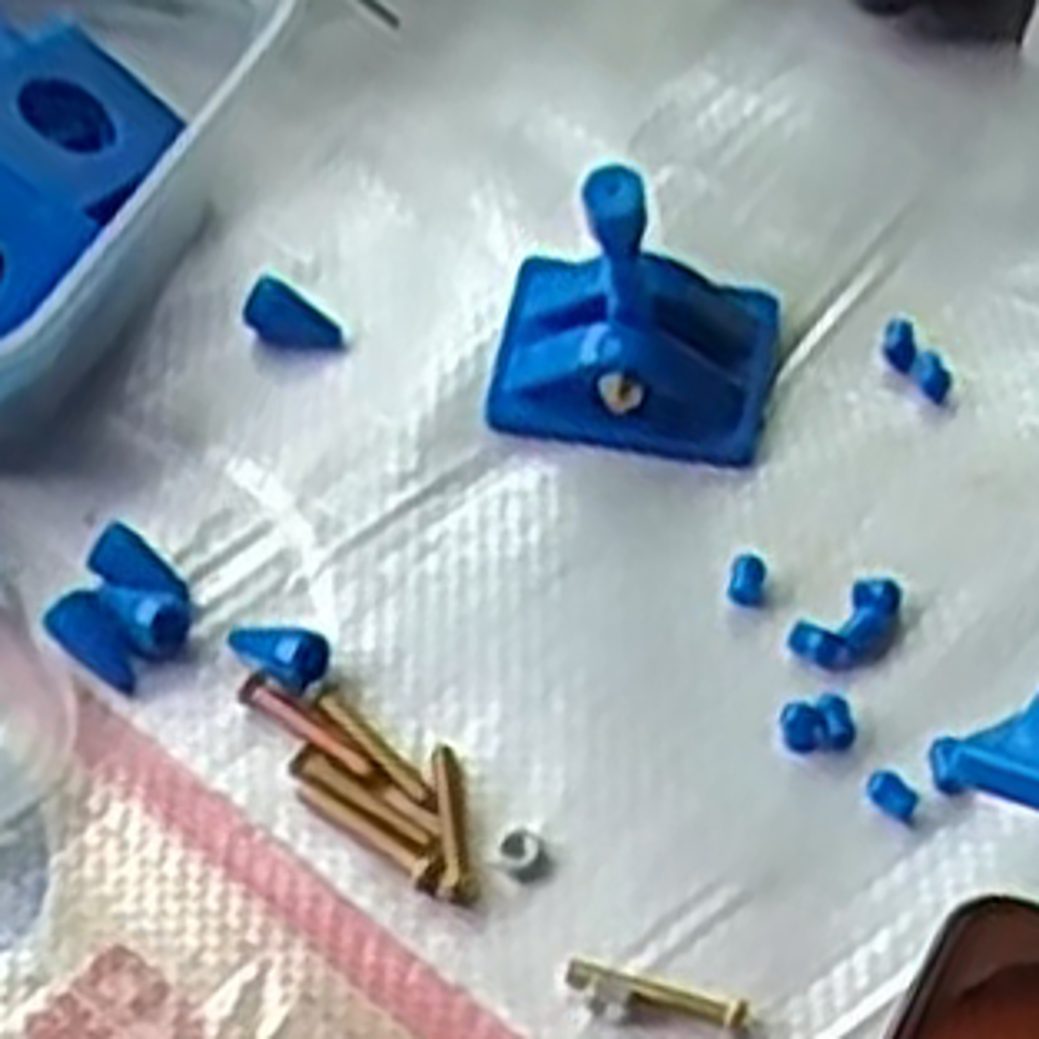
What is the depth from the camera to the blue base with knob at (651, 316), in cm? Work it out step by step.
Edge pixels: (630, 164), (567, 445)
Real size across the line of sight ≈ 4.6 cm
Size in the image = √((630 − 567)² + (445 − 164)²) = 288 px
Focal length ≈ 2380 px
Depth = focal length × real size / size in the image = 2380 × 4.6 / 288 = 38.0 cm
